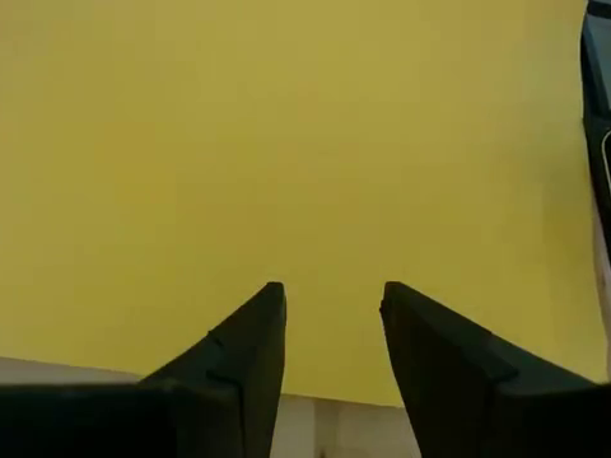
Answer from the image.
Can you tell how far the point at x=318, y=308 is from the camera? ~15.9 cm
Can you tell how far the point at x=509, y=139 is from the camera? ~20.4 cm
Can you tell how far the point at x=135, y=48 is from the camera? ~18.0 cm
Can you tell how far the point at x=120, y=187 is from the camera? ~15.9 cm
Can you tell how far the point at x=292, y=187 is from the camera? ~17.4 cm
